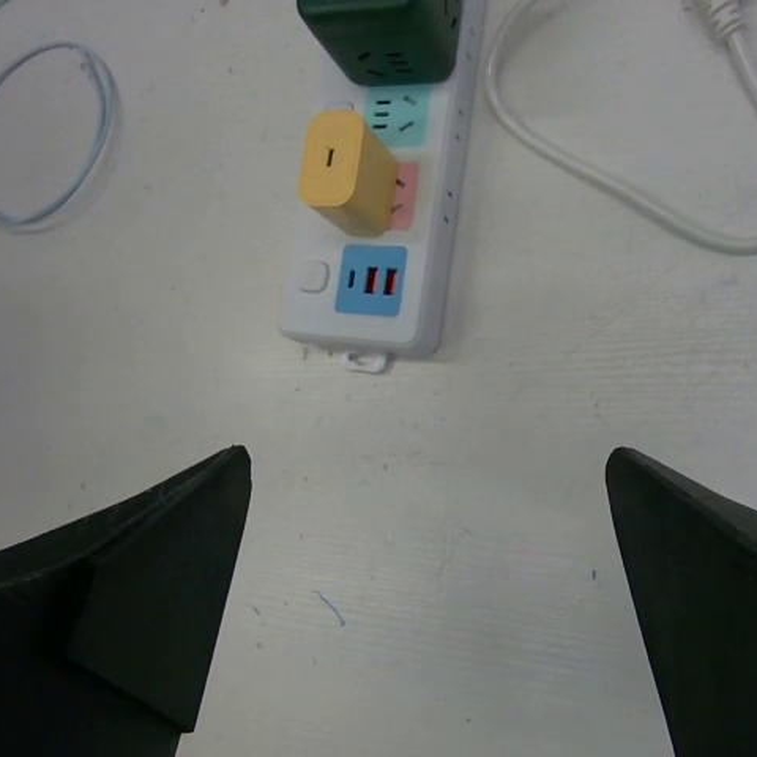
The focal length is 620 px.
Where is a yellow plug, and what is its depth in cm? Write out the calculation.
Pixel: (349, 169)
Edge pixels: (341, 229), (357, 112)
Span in pixels = sqrt((357 - 341)**2 + (229 - 112)**2) = 118 px
Real span ~ 5.0 cm
Depth = focal length * real span / span in pixels = 620 * 5.0 / 118 = 26.3 cm
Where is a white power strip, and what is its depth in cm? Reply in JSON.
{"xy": [423, 122], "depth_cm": 29.5}
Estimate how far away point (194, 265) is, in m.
0.366
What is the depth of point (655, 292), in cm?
28.4
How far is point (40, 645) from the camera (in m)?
0.070
